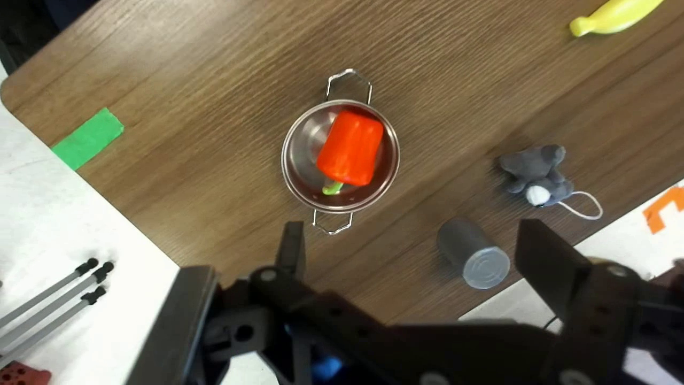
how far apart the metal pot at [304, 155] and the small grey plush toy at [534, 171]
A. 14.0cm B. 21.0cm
B
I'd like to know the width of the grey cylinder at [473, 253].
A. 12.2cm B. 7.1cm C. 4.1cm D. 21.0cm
C
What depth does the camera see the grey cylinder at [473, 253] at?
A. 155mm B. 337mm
B
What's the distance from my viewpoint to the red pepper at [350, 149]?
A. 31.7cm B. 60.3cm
A
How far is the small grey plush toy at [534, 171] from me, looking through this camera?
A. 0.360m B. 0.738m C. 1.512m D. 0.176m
A
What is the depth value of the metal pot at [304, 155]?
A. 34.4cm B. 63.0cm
A
